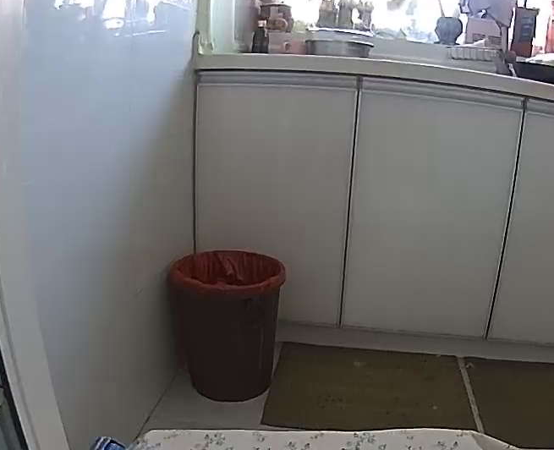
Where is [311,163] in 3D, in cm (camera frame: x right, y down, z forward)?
(8.2, -15.0, 126.5)

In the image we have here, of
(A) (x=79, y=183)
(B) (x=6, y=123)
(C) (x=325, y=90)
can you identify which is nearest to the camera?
(B) (x=6, y=123)

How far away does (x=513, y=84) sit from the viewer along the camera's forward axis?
110.8 cm

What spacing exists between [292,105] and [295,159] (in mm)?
133

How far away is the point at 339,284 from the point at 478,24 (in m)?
0.998

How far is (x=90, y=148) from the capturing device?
0.815m

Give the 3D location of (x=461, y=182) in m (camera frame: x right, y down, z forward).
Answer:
(0.441, -0.111, 1.208)

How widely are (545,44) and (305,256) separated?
1139 mm

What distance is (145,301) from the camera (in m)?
1.085

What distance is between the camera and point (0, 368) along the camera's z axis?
433 millimetres

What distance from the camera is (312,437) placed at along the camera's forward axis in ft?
2.124

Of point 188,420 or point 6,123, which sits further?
point 188,420

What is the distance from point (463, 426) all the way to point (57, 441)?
2.923 feet

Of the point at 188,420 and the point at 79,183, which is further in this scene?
the point at 188,420

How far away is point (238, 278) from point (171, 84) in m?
0.501

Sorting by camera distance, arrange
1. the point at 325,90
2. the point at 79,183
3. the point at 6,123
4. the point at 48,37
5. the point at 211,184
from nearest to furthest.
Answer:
1. the point at 6,123
2. the point at 48,37
3. the point at 79,183
4. the point at 325,90
5. the point at 211,184

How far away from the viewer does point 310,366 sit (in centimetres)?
132.0

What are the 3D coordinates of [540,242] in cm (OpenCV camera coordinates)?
(66.2, 3.0, 120.6)

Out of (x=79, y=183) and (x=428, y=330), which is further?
(x=428, y=330)

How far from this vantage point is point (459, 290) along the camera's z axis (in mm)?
1283

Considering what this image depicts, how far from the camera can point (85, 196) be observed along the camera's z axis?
81.8 centimetres

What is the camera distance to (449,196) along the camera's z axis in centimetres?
122.3

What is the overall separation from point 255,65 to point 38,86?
0.650m
